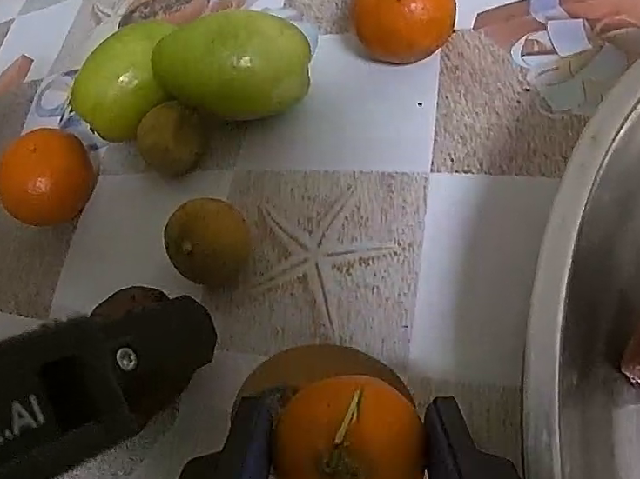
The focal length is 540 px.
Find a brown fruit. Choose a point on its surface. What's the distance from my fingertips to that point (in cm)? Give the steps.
Where the fingertips would meet: pixel (346, 422), depth ≈ 12.9 cm
Brown fruit: pixel (206, 237), depth ≈ 14.7 cm
Ahead = object depth - fingertip depth = 14.7 - 12.9 = 1.8 cm
Right of the fingertips ≈ -3.9 cm
Down from the fingertips ≈ -4.7 cm
Total distance = √(ahead² + right² + down²) = √(1.8² + (-3.9)² + (-4.7)²) = 6.4 cm
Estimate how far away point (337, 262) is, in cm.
15.8
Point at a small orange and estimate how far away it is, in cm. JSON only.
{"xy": [405, 5], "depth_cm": 15.1}
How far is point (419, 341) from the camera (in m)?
0.143
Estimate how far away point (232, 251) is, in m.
0.150
